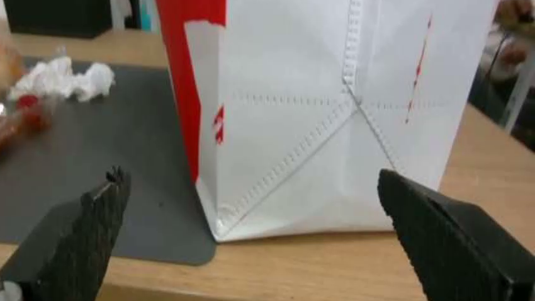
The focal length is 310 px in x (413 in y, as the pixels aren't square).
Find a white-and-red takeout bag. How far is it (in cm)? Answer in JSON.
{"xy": [333, 94], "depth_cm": 22.5}
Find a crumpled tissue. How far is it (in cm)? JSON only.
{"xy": [65, 79], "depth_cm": 47.5}
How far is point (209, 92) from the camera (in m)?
0.23
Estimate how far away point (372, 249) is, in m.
0.27
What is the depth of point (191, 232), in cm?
27.8
